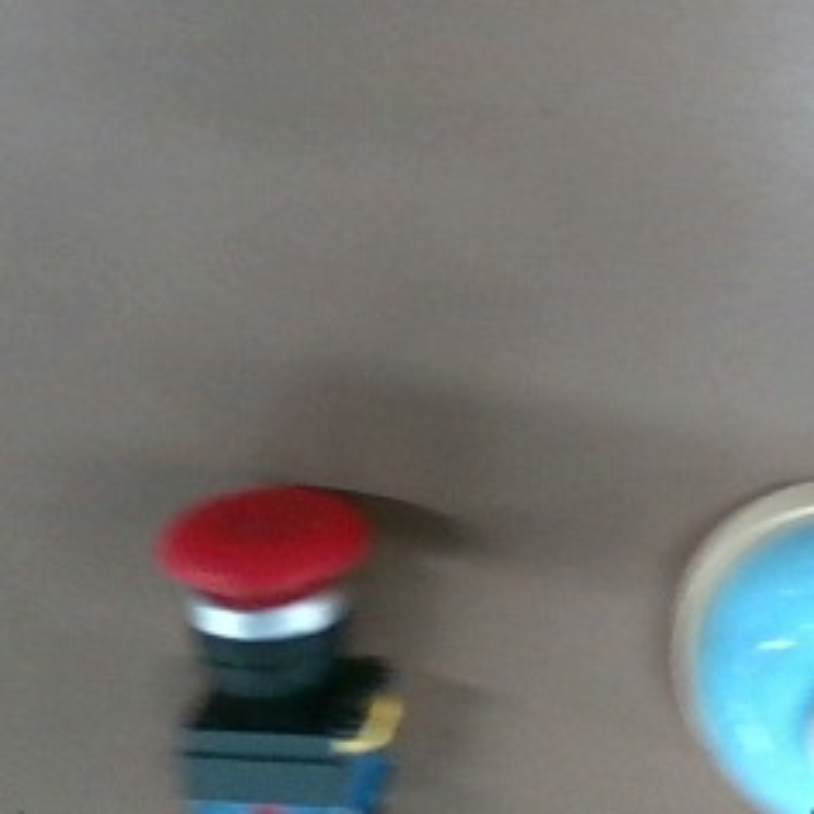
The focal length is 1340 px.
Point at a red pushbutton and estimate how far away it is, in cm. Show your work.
Position in the image: (256, 550)
Edge pixels: (161, 565), (365, 531)
Apparent size = sqrt((365 - 161)^2 + (565 - 531)^2) = 207 px
Physical size ≈ 3.8 cm
Distance = focal length * physical size / apparent size = 1340 * 3.8 / 207 = 24.6 cm
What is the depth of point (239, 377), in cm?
26.6
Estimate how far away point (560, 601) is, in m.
0.267
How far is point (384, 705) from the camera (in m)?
0.263
